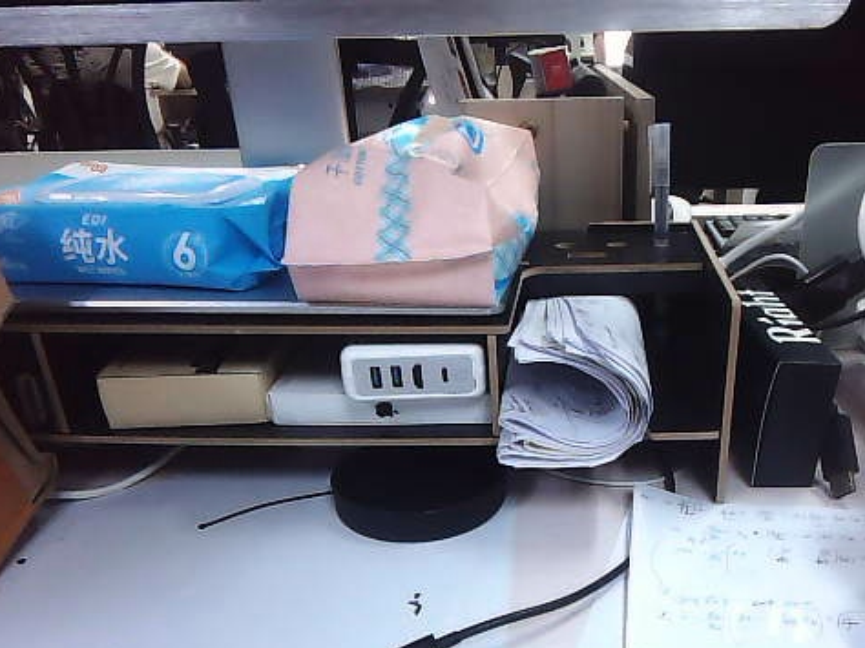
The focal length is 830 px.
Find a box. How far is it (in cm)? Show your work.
Pixel: (207, 382)
Endpoints: (97, 386), (272, 380)
Size in the image = √((272 - 97)² + (386 - 380)²) = 175 px
Physical size ≈ 9.5 cm
Distance = focal length × physical size / size in the image = 830 × 9.5 / 175 = 45.1 cm
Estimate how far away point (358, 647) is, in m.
0.371
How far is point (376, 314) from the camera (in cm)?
43.8
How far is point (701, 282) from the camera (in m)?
0.517
